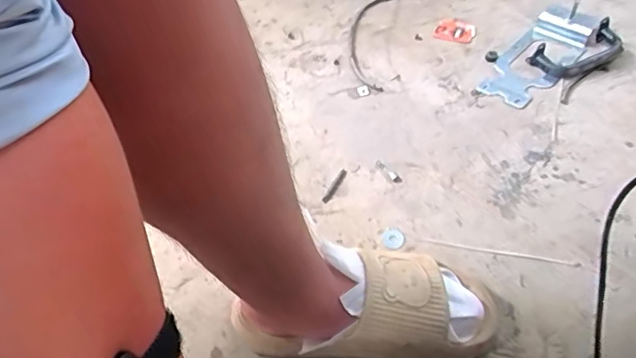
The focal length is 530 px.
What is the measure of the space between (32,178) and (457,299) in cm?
46.7

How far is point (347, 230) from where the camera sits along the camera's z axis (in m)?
0.69

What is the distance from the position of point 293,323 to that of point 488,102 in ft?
1.65

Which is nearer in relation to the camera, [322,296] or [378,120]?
[322,296]

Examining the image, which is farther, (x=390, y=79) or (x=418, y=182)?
(x=390, y=79)

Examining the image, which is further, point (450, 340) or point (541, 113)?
point (541, 113)

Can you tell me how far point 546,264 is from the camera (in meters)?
0.63

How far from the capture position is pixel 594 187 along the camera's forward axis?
0.70 m

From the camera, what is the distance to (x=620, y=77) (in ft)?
2.77

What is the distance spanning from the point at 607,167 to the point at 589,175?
0.04m

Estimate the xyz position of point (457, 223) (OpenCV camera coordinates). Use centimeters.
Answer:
(18.1, 5.8, 68.4)

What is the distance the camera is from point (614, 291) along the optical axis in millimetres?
616

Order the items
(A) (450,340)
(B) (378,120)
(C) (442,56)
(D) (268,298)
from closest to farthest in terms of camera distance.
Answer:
(D) (268,298) → (A) (450,340) → (B) (378,120) → (C) (442,56)

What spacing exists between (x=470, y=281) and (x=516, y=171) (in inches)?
8.30

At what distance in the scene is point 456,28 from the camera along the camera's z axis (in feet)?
3.11

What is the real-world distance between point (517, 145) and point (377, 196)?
8.89 inches

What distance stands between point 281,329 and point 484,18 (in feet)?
2.31

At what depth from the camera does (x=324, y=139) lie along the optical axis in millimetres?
797

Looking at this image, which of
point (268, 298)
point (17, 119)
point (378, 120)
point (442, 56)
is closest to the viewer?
point (17, 119)

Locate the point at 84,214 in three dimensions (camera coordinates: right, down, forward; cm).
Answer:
(-9.2, 1.4, 20.5)

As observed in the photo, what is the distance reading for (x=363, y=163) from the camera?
0.75m

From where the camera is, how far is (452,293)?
0.56 meters

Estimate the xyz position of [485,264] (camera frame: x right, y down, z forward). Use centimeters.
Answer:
(20.2, 10.3, 64.0)
